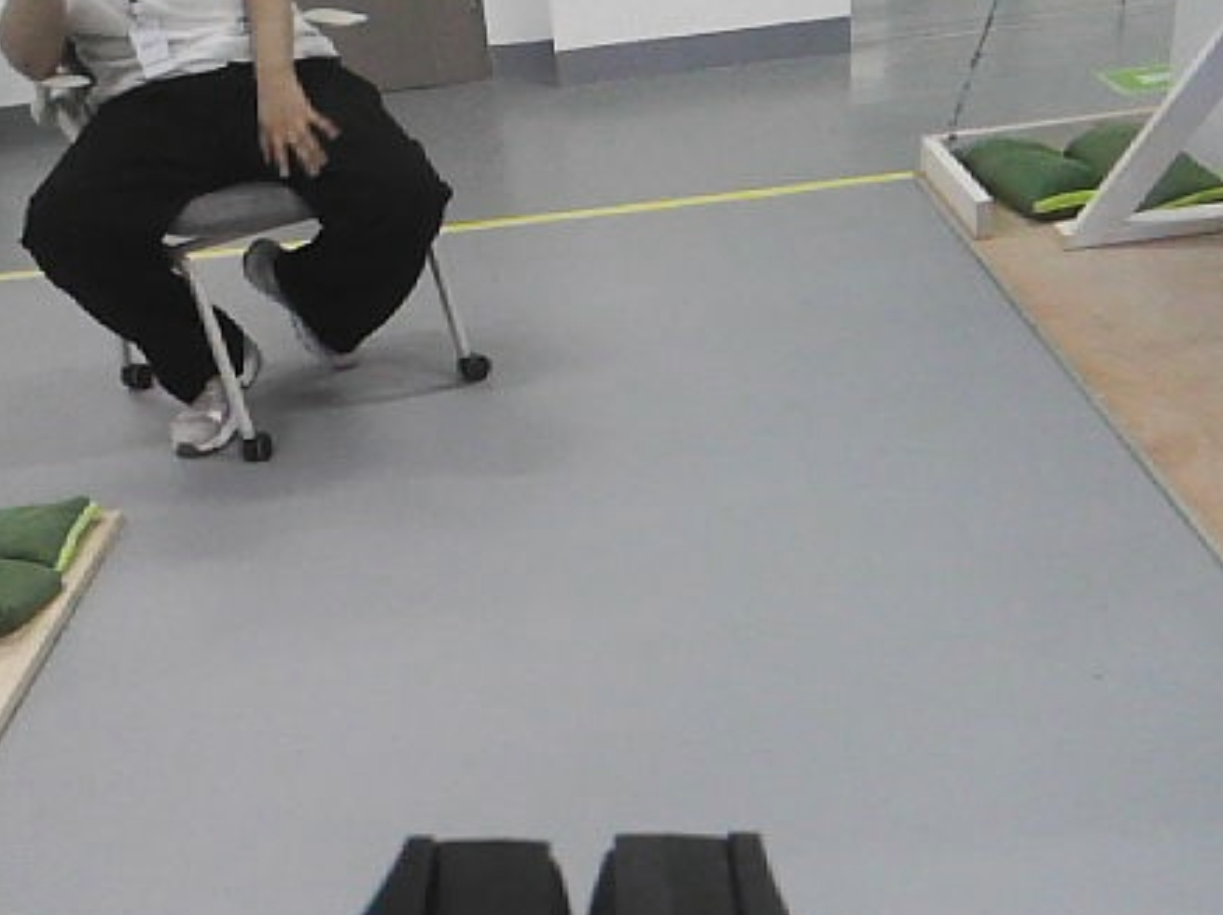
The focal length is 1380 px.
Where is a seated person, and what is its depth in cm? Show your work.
Location: (225, 135)
Endpoints: (39, 269), (335, 48)
Apparent size = √((335 − 39)² + (269 − 48)²) = 369 px
Real size ≈ 57.7 cm
Depth = focal length × real size ÷ apparent size = 1380 × 57.7 ÷ 369 = 215.8 cm
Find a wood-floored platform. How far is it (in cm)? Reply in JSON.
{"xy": [1176, 393], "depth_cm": 214.2}
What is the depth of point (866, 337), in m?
2.501
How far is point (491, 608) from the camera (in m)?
1.862
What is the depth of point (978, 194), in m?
2.826
